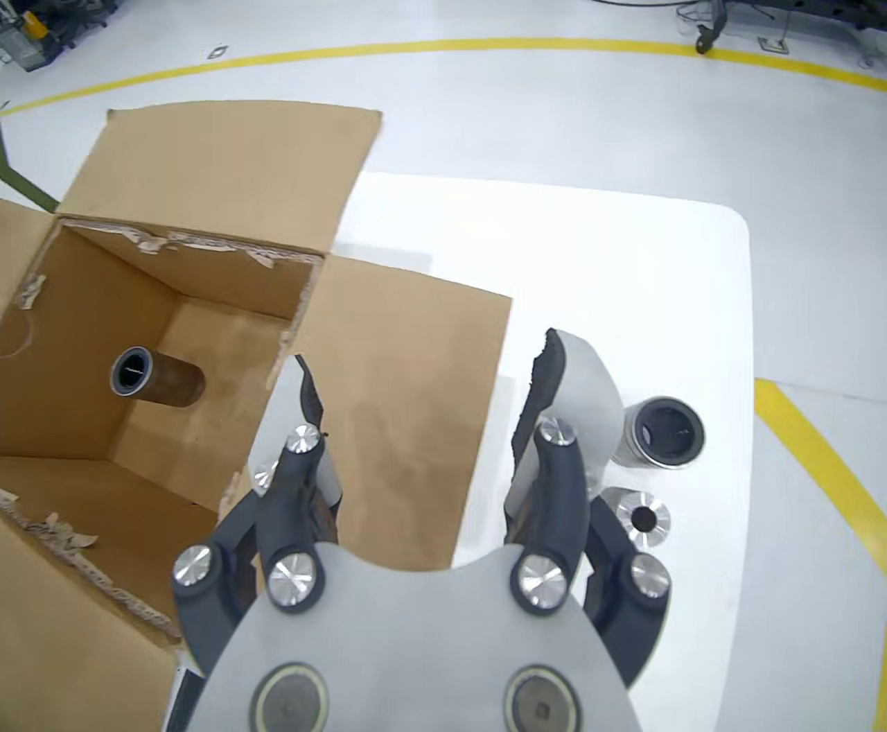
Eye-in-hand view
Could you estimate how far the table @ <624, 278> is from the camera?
Depth: 34 centimeters.
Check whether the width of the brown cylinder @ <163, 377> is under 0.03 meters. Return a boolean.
false
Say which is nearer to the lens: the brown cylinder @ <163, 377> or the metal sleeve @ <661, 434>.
The metal sleeve.
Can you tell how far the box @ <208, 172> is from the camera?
24 centimeters or so.
